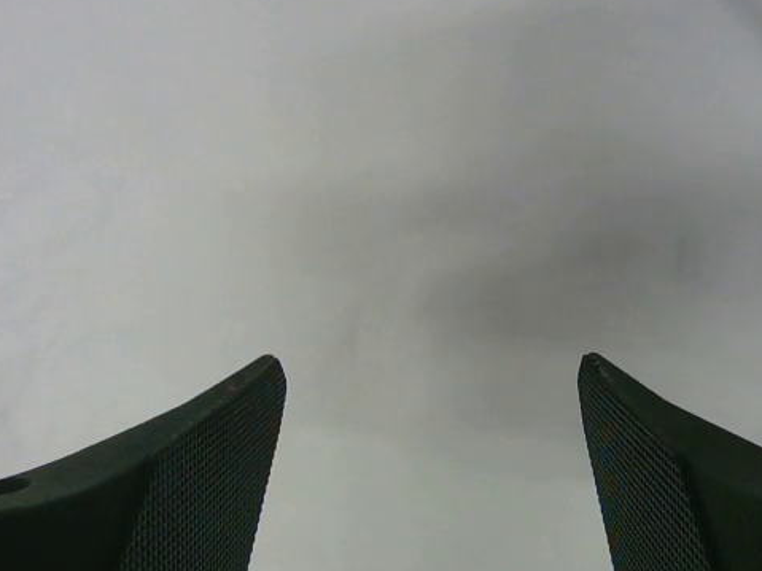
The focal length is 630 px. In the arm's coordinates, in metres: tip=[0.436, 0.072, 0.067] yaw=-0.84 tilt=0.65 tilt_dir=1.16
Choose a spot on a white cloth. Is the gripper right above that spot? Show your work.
White cloth: at (428, 153)
Where the gripper would land: (483, 302)
Gap right in the picture ~ -0.017 m
Gap up in the picture ~ 0.046 m
Picture right, in the arm's axes = (cos(yaw), sin(yaw)) = (cos(-0.84), sin(-0.84)) = (0.667, -0.745)
Picture up, in the arm's axes = (-sin(yaw), cos(yaw)) = (0.745, 0.667)
Move = gap right * picture right + gap up * picture up = -0.017 * (0.667, -0.745) + 0.046 * (0.745, 0.667) = (0.023, 0.043) m
Goal = tip + move = (0.436, 0.072) + (0.023, 0.043) = (0.459, 0.115) m
Distance to move = sqrt(0.023**2 + 0.043**2) = 0.049 m
Lined up (within 0.02 m)? 0.049 >= 0.02, so no
